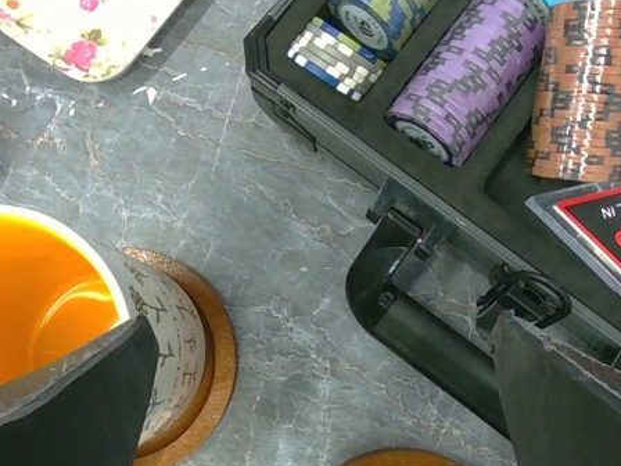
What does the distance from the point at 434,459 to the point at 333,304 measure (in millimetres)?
87

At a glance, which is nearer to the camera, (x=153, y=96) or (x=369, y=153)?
(x=369, y=153)

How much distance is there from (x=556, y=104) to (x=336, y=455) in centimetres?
18.5

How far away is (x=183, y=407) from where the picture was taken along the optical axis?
10.29 inches

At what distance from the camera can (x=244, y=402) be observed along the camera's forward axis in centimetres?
28.8

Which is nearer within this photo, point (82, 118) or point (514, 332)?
point (514, 332)

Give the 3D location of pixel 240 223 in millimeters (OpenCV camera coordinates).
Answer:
(-35, -4, 306)

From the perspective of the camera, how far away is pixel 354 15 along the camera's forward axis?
0.270 m

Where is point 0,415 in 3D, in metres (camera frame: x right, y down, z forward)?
(-0.044, 0.026, 0.085)

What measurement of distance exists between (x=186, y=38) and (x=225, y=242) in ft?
0.371

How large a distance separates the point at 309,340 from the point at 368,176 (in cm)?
8.5

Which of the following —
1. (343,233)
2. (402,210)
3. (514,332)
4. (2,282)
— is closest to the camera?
(514,332)

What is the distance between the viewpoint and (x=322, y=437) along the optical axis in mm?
284

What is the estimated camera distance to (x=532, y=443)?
0.387 feet

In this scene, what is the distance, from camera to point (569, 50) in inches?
9.13

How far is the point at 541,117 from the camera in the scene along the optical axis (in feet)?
0.798

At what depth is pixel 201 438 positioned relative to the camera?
0.276 metres

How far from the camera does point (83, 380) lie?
0.105m

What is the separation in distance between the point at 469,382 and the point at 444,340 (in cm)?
2.2

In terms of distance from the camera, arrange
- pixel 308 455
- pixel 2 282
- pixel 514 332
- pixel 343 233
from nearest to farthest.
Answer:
pixel 514 332, pixel 2 282, pixel 308 455, pixel 343 233

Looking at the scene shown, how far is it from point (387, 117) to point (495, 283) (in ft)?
0.286

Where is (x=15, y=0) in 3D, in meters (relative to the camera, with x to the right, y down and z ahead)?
(-0.157, -0.124, 0.330)

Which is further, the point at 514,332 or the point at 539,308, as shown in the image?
the point at 539,308
